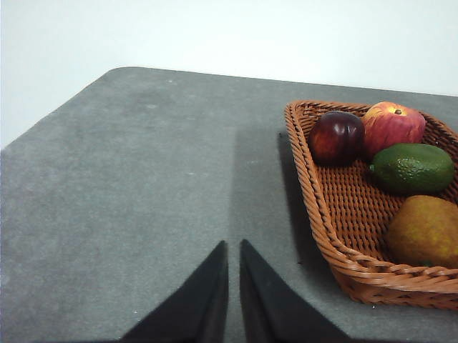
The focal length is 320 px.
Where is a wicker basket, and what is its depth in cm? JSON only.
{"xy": [315, 208], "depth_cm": 24.4}
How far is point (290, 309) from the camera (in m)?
0.076
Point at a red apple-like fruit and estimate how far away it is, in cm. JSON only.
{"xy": [393, 126], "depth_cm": 36.2}
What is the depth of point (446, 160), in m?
0.328
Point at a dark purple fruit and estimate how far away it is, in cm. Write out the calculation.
Pixel: (336, 137)
Edge pixels: (335, 111), (335, 166)
Size in the image = 166 − 111 = 55 px
Real size ≈ 6.4 cm
Depth = focal length × real size / size in the image = 320 × 6.4 / 55 = 37.2 cm
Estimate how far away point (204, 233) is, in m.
0.294
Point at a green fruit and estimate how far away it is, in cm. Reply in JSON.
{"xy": [411, 168], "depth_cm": 32.5}
